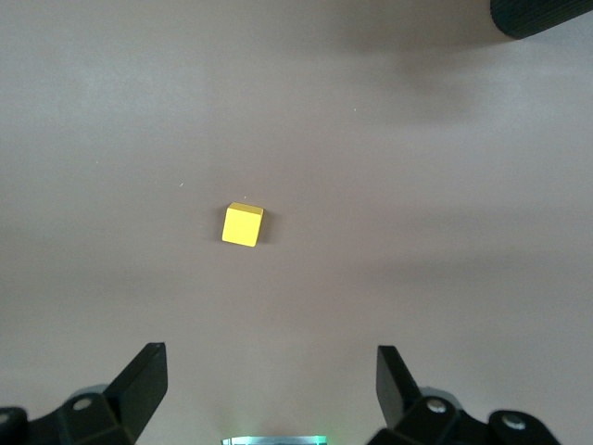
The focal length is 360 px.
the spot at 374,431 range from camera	66.5 cm.
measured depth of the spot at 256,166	54.5 cm.
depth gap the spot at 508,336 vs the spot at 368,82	10.1 cm.
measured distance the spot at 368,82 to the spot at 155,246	41.3 cm.
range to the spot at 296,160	54.4 cm.
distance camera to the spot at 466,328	61.5 cm.
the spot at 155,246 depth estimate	57.4 cm.
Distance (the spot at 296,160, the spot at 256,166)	6.1 cm.
